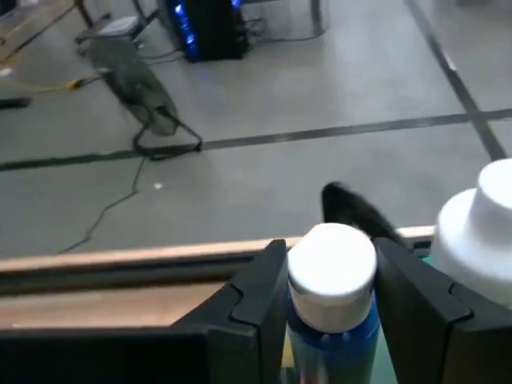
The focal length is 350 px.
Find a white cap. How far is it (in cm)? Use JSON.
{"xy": [331, 257], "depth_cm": 10.0}
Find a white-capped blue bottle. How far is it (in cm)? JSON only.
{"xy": [333, 319], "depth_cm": 9.9}
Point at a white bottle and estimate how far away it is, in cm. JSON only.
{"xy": [499, 244], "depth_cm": 13.4}
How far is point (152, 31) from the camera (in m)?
3.023
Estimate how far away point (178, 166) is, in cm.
178.3
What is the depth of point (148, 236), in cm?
148.5
